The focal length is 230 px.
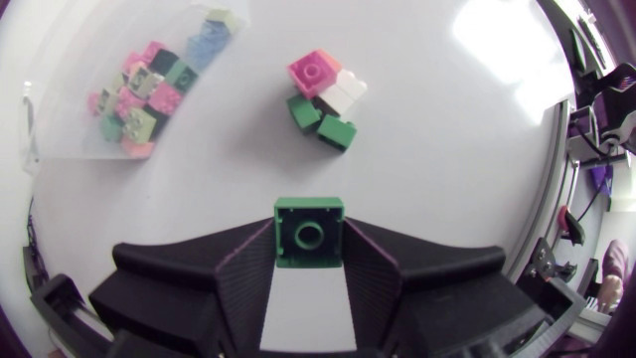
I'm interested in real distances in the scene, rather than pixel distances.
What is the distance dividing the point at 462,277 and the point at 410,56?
0.879ft

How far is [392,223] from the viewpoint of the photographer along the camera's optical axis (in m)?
0.21

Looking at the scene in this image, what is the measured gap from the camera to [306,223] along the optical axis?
0.316 ft

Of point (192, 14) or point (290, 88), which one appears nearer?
point (290, 88)

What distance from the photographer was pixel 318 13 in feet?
0.81

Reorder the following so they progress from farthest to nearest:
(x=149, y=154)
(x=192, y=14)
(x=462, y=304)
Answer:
1. (x=192, y=14)
2. (x=149, y=154)
3. (x=462, y=304)

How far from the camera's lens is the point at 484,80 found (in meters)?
0.23

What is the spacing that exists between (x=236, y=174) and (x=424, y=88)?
23.5 cm

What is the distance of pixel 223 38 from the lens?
8.99 inches

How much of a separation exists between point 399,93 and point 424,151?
7.0cm

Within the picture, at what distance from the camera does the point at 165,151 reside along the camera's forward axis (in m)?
0.23

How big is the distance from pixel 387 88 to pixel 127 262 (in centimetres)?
25.8

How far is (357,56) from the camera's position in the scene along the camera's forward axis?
0.780ft

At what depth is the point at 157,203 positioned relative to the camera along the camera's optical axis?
0.23m

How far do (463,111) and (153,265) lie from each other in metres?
0.30

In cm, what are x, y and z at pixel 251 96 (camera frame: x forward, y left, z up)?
(23.7, 6.3, 7.2)

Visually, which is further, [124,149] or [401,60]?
[401,60]

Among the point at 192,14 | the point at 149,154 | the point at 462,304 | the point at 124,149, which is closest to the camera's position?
the point at 462,304

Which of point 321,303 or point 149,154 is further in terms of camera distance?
point 149,154

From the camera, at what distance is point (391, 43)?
23.8cm

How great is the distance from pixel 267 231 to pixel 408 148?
189mm

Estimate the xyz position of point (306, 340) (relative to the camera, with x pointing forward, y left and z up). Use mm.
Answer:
(202, 2, -208)

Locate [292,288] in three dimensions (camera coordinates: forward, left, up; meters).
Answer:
(0.211, 0.017, -0.134)
